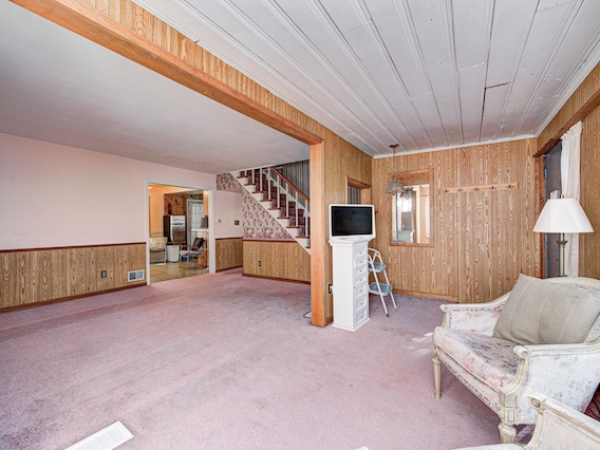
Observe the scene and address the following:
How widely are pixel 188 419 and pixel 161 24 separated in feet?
7.99

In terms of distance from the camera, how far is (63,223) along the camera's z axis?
184 inches

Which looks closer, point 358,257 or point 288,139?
point 358,257

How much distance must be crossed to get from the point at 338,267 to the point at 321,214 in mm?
670

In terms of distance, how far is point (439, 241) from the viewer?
473cm

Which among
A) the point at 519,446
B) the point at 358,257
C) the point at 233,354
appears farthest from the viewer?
the point at 358,257

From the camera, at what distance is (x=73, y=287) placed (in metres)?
4.74

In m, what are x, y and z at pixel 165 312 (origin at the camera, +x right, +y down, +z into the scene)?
(-1.91, 1.23, 4.01)

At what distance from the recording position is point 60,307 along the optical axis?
4.24 m

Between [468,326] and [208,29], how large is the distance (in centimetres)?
281

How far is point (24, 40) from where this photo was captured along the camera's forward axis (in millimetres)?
1955

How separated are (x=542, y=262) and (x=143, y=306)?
5.74 m

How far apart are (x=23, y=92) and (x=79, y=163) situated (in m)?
2.39

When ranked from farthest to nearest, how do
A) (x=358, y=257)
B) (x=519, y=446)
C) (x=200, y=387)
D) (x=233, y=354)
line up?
1. (x=358, y=257)
2. (x=233, y=354)
3. (x=200, y=387)
4. (x=519, y=446)

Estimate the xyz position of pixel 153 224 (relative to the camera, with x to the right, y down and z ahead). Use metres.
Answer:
(-5.52, -0.02, 10.69)

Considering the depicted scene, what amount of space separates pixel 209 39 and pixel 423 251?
4.32 meters

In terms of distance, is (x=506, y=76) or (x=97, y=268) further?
(x=97, y=268)

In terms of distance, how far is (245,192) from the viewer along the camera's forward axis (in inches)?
282

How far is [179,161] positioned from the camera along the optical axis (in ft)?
18.8

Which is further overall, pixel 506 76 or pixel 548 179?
pixel 548 179

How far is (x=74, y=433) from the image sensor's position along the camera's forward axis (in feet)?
5.57

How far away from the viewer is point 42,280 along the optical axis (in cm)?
441

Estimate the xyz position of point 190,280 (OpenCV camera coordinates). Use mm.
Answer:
(-2428, 1228, 6304)
